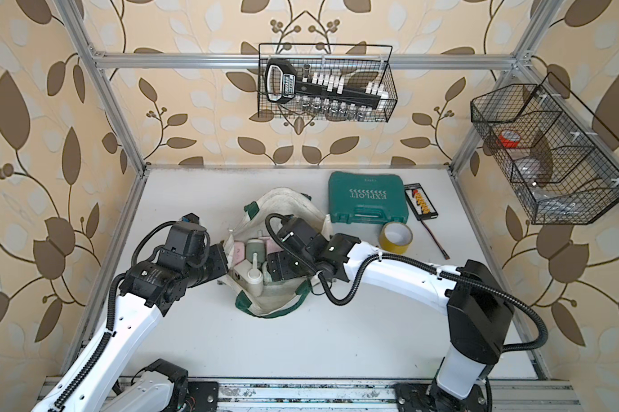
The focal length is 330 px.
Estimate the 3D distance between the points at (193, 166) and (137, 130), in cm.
22.5
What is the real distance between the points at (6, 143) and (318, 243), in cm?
66.2
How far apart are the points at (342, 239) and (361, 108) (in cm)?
41.2
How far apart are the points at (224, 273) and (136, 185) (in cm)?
73.6
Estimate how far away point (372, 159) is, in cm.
123.4
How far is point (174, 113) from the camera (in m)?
1.085
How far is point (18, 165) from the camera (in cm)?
69.7
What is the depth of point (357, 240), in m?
0.610
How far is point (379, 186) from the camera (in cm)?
110.4
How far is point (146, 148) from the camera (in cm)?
120.1
